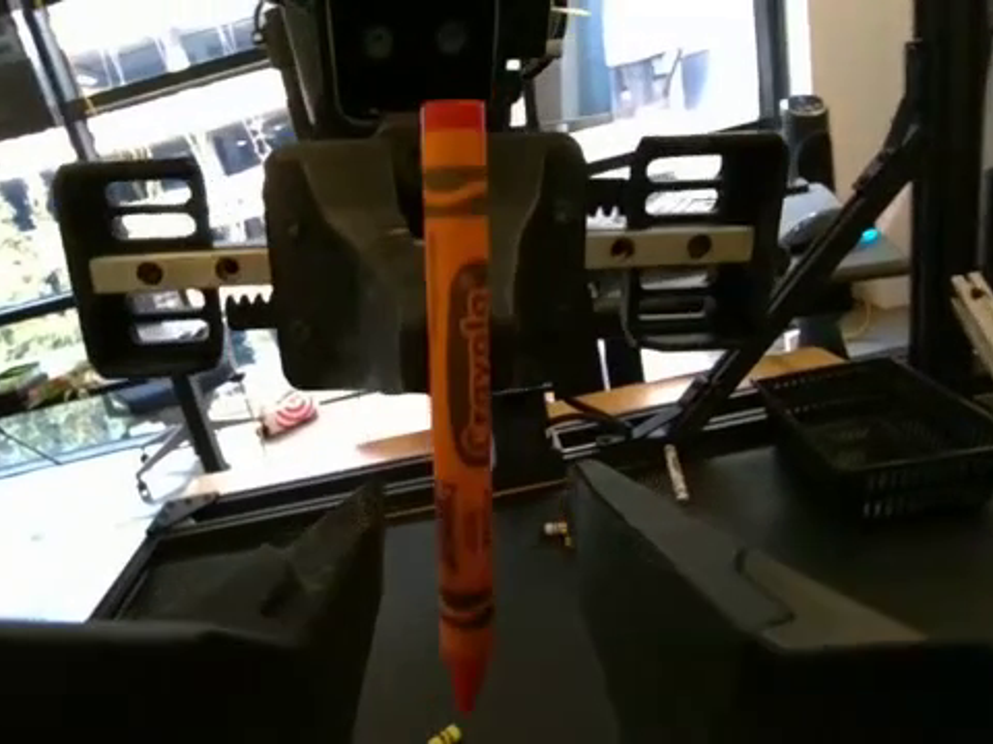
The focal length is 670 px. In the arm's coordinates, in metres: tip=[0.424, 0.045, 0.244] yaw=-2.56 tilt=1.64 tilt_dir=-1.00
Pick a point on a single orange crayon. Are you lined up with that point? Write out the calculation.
Single orange crayon: at (454, 414)
Spot straight below the gripper: (461, 495)
Error right in the picture ~ 0.003 m
Error up in the picture ~ -0.009 m, after correcting for the viewing angle (in raw pixels, the point is above the landing spot)
Picture right, in the arm's axes = (cos(yaw), sin(yaw)) = (cos(-2.56), sin(-2.56)) = (-0.836, -0.549)
Picture up, in the arm's axes = (-sin(yaw), cos(yaw)) = (0.549, -0.836)
Move = error right * picture right + error up * picture up = 0.003 * (-0.836, -0.549) + (-0.009) * (0.549, -0.836) = (-0.007, 0.006) m
New position = tip + move = (0.424, 0.045) + (-0.007, 0.006) = (0.417, 0.051) m
Distance to move = sqrt((-0.007)**2 + 0.006**2) = 0.009 m
Lined up (within 0.02 m)? 0.009 < 0.02, so yes
